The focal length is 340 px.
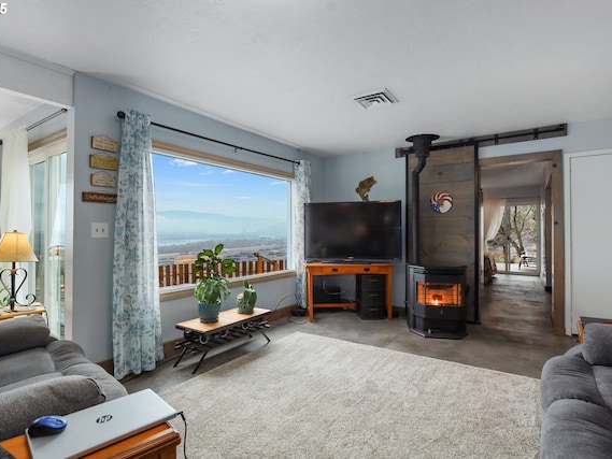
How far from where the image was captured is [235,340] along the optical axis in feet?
12.0

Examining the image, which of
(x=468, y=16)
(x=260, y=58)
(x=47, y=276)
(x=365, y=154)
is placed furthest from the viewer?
(x=365, y=154)

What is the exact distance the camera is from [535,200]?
9.13 meters

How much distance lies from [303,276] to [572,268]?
3.29 metres

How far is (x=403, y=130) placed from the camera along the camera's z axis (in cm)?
422

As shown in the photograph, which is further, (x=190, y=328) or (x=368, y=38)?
(x=190, y=328)

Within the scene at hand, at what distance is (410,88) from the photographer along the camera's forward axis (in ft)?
9.76

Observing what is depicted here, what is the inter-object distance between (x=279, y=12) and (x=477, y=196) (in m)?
3.66

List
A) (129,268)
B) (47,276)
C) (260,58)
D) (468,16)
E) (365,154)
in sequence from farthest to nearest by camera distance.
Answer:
(365,154)
(47,276)
(129,268)
(260,58)
(468,16)

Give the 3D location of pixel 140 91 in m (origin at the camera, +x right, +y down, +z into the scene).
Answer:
(-1.48, -1.23, 3.04)

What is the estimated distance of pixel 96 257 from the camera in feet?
9.07

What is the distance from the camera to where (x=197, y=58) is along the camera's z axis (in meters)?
2.44

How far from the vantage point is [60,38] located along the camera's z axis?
7.12 ft

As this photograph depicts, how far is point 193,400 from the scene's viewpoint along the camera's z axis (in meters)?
2.40

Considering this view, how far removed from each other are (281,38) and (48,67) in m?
1.76

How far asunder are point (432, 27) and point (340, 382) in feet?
8.36

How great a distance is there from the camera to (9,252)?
8.67ft

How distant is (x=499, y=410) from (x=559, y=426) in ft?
3.54

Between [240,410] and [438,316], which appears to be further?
[438,316]

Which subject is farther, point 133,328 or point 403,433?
point 133,328

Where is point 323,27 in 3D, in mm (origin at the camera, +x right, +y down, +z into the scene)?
(103, -1223, 2072)

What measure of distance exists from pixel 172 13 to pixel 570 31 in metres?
2.38

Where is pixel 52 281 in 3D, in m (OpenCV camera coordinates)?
(-2.60, 0.53, 3.48)
